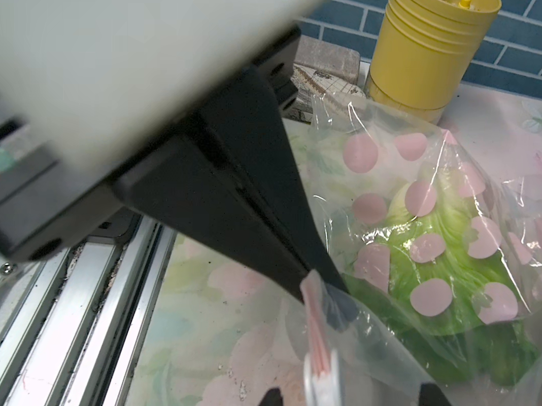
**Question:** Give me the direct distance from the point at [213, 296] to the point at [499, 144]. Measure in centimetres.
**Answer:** Approximately 43.5 cm

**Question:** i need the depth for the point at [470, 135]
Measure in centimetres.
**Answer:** Approximately 45.2 cm

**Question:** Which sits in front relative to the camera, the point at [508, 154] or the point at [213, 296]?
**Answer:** The point at [213, 296]

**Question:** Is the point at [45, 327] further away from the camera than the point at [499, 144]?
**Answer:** No

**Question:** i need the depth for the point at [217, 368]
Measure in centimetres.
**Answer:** Approximately 26.0 cm

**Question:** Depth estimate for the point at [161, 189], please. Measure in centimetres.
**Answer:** Approximately 8.7 cm

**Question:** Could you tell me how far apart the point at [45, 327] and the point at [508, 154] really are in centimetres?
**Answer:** Approximately 54.0 cm

